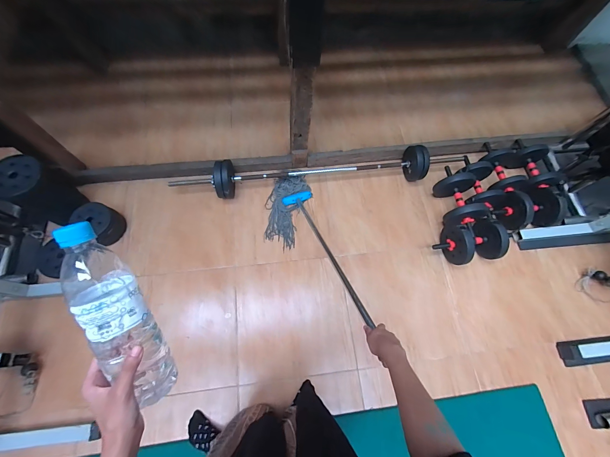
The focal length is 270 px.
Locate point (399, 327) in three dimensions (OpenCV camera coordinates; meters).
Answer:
(0.403, 0.423, 1.174)

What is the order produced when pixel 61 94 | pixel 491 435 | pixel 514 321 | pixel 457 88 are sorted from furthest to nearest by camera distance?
pixel 457 88, pixel 61 94, pixel 514 321, pixel 491 435

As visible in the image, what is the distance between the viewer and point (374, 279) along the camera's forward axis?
3.999ft

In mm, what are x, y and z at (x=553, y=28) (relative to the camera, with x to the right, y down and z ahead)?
(1528, -1234, 1686)

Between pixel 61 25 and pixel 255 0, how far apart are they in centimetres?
92.3

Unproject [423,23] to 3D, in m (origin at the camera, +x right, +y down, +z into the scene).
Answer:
(0.753, -1.307, 1.746)

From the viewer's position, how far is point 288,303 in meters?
1.23

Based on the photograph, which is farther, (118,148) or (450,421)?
(118,148)

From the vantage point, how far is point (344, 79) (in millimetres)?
1695

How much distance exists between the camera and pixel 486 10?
162.8cm

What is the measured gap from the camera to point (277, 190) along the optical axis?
137.5 centimetres

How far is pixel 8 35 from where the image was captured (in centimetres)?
104.6

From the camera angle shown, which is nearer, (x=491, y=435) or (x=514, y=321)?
(x=491, y=435)

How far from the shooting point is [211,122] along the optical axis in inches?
60.11

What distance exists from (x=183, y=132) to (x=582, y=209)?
2.08 m

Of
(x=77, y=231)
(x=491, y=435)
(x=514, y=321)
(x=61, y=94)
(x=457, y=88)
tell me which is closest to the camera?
(x=77, y=231)

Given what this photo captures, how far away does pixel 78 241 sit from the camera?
289 millimetres

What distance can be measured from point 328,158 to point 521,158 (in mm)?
1018

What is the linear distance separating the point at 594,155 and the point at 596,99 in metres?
0.66

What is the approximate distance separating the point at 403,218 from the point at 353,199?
10.50 inches

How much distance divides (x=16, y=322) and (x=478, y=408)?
1.88 m

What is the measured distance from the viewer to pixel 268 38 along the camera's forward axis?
1.68 metres

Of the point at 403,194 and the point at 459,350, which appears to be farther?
the point at 403,194
